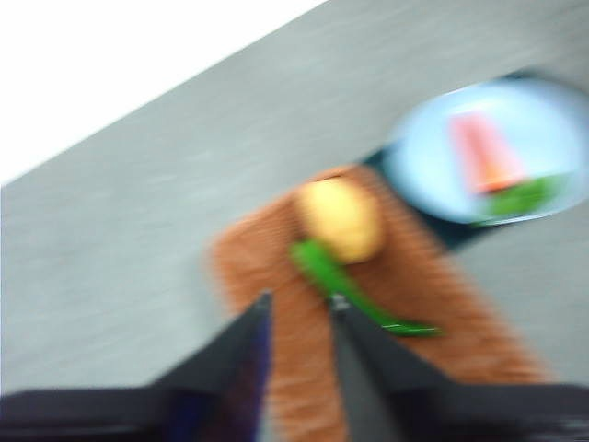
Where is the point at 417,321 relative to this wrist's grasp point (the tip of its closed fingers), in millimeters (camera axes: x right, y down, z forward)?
(108, 67, 258)

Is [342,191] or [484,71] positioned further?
[484,71]

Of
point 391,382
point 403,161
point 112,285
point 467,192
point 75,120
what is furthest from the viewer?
point 75,120

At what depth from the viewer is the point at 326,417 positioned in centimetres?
36.4

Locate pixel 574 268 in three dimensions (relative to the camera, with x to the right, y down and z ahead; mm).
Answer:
(256, 44, 394)

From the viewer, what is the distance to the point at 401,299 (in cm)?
41.0

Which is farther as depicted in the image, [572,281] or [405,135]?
[405,135]

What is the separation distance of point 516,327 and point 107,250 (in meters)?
0.51

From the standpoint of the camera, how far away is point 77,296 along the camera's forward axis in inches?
21.93

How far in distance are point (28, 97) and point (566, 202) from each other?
2.469 feet

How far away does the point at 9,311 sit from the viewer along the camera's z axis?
580 mm

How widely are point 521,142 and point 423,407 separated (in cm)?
49.1

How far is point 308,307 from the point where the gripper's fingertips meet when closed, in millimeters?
313

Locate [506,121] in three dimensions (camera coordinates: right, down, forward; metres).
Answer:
(0.243, -0.119, 0.497)

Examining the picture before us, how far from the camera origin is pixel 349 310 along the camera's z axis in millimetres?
114

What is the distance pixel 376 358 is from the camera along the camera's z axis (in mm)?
88

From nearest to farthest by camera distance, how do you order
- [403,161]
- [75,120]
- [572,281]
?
[572,281] → [403,161] → [75,120]

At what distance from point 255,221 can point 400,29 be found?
1.368ft

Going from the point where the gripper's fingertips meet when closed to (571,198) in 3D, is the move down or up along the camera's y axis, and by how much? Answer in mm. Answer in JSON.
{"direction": "up", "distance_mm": 50}

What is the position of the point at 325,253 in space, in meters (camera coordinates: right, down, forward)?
(0.025, 0.033, 0.430)

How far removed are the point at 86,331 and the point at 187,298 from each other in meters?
0.14

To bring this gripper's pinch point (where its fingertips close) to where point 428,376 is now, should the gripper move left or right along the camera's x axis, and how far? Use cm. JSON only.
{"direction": "right", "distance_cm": 2.5}

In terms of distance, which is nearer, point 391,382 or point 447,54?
point 391,382

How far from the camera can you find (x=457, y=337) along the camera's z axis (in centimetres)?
36.7

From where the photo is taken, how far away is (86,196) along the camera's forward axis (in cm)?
66.5

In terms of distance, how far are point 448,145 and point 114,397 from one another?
0.50 m

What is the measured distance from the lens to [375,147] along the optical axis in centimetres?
54.2
